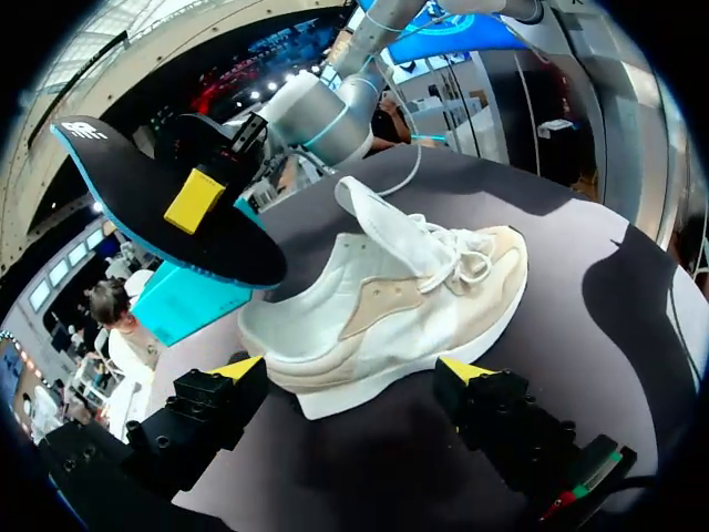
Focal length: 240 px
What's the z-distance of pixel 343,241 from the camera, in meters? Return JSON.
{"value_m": 0.20}
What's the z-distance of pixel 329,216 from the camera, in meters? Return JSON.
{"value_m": 0.57}
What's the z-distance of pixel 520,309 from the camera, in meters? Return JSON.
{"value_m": 0.19}
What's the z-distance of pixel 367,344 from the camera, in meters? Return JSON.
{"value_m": 0.15}
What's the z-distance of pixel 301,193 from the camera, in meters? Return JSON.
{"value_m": 0.90}
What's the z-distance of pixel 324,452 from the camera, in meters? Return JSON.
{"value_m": 0.17}
